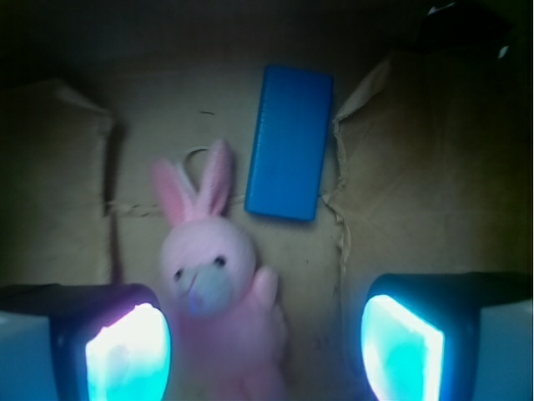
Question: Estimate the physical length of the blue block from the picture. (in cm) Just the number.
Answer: 6.2

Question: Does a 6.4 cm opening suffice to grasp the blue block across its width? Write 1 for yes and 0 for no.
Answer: 1

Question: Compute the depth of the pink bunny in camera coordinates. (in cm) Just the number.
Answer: 9.9

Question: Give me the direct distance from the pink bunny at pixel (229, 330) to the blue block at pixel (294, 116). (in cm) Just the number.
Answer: 8.8

